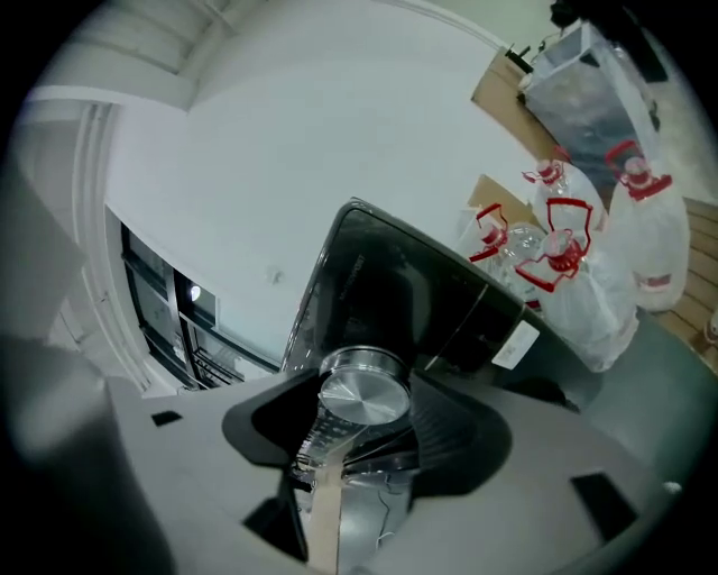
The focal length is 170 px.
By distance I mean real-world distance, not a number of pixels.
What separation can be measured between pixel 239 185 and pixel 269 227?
0.307 metres

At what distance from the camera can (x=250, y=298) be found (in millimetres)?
1007

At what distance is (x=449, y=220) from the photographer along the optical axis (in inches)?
29.44

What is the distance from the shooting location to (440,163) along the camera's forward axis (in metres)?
0.648

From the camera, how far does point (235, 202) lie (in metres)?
0.765

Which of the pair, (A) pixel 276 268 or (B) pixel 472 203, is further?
(A) pixel 276 268

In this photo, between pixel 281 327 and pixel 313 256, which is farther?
pixel 281 327

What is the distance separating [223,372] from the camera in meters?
1.931

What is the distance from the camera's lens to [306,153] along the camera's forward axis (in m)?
0.664

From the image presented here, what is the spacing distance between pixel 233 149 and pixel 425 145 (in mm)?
1005

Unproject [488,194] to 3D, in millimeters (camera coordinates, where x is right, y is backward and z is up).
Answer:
(592, -626, 436)

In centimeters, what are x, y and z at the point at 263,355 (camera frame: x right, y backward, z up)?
(-113.8, -171.0, -77.6)

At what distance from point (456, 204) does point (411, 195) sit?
227mm

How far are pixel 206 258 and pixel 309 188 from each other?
873 millimetres

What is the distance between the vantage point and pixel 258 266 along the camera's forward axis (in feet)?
3.001

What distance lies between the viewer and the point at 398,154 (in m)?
0.649

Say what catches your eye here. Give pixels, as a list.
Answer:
- silver dial [360,393]

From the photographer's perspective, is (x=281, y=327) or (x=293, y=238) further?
(x=281, y=327)
